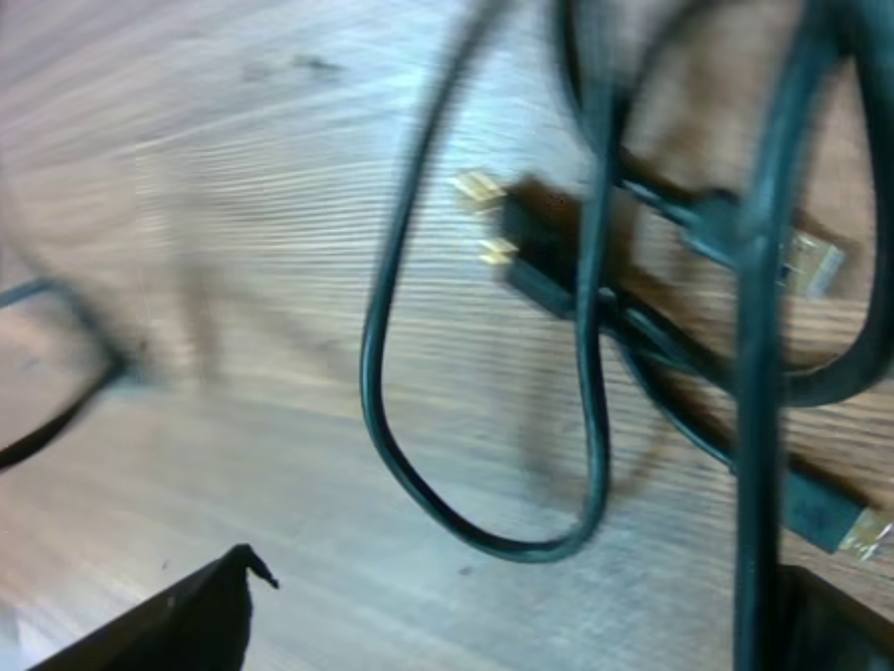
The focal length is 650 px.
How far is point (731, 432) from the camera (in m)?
0.156
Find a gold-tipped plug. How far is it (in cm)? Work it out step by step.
Pixel: (875, 520)
Edges: (853, 555), (883, 510)
Size in the image = sqrt((883 - 853)^2 + (555 - 510)^2) = 54 px
Actual size ≈ 1.3 cm
Distance from the camera = focal length * actual size / size in the image = 650 * 1.3 / 54 = 15.6 cm
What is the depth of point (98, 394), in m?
0.340
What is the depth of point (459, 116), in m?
0.180
